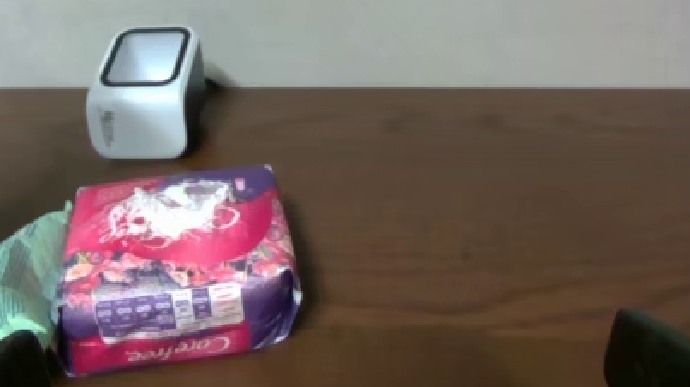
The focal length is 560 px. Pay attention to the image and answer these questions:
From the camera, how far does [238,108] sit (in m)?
0.571

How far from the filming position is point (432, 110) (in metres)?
0.557

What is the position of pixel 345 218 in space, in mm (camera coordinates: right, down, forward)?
(-1, 18, 412)

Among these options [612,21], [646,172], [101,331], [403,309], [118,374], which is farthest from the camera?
[612,21]

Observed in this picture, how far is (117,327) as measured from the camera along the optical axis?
27.7cm

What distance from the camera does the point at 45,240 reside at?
316 millimetres

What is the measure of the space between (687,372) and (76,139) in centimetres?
54.3

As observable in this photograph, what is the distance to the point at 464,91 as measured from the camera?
0.591 m

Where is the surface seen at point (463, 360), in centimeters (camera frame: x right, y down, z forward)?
(6.3, 8.9, 30.5)

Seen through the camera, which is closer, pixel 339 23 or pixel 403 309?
pixel 403 309

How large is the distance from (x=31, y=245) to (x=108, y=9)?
1.156 ft

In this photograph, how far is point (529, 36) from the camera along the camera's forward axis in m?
0.562

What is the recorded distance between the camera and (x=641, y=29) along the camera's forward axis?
55.2 cm

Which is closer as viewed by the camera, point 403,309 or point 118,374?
point 118,374

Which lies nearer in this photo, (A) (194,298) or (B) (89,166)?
(A) (194,298)

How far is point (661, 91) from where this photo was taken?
58.3 centimetres

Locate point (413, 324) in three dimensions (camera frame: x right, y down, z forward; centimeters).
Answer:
(3.9, 7.5, 32.6)

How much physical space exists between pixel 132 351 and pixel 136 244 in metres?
0.056

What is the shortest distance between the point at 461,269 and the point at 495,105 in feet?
0.838

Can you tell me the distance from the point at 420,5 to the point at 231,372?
401mm

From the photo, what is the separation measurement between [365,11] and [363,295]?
0.324 m

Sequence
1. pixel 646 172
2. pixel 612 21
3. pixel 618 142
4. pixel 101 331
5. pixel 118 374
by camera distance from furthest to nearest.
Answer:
pixel 612 21 > pixel 618 142 > pixel 646 172 > pixel 118 374 > pixel 101 331

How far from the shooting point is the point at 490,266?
0.365 m
